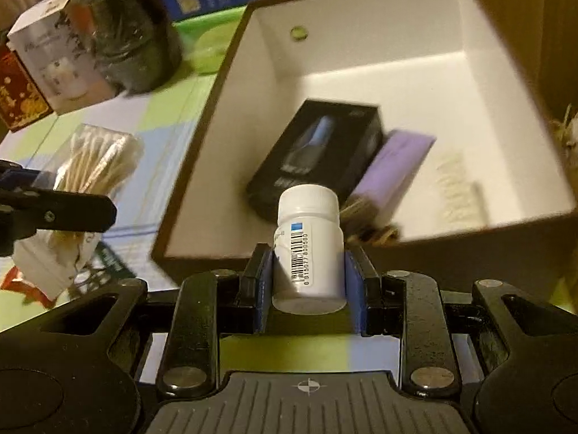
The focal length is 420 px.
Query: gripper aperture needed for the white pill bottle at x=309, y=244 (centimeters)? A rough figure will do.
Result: Close to 2 centimeters.
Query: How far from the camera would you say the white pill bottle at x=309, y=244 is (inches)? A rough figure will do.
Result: Roughly 5 inches.
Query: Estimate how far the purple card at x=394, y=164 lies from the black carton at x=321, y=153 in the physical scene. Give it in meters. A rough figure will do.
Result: Estimated: 0.07 meters.
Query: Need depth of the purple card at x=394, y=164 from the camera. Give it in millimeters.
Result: Somewhere near 366 millimeters.
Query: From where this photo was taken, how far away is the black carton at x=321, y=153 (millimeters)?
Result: Somewhere near 362 millimeters.
